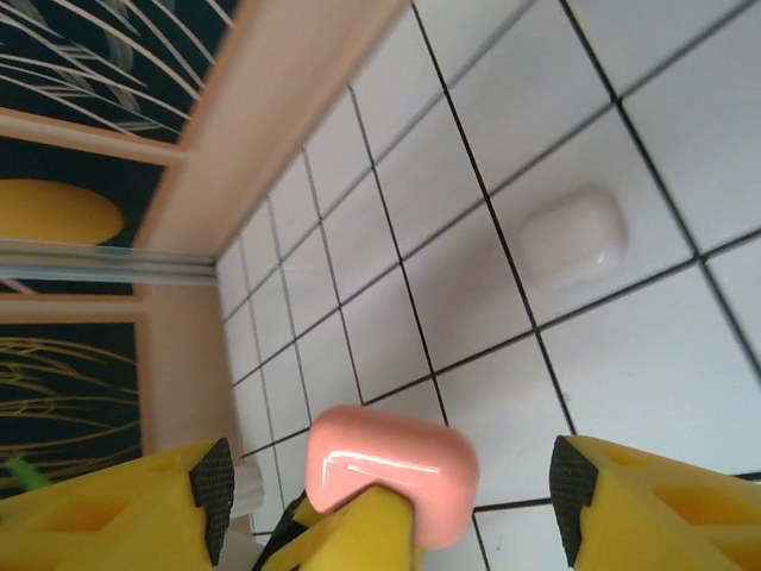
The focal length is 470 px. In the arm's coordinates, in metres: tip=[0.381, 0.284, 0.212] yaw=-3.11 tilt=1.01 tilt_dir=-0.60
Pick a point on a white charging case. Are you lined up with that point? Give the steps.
White charging case: at (573, 238)
Spot straight below the gripper: (734, 373)
Error right in the image ≈ -0.066 m
Error up in the image ≈ 0.072 m
Image right, in the arm's axes = (cos(yaw), sin(yaw)) = (cos(-3.11), sin(-3.11)) = (-1.000, -0.032)
Image up, in the arm's axes = (-sin(yaw), cos(yaw)) = (0.032, -1.000)
Move = error right × image right + error up × image up = -0.066 × (-1.000, -0.032) + 0.072 × (0.032, -1.000) = (0.068, -0.070) m
Target = tip + move = (0.381, 0.284) + (0.068, -0.070) = (0.449, 0.214) m
Distance to move = √(0.068² + (-0.070)²) = 0.098 m
Lined up (within 0.02 m)? 0.098 ≥ 0.02, so no
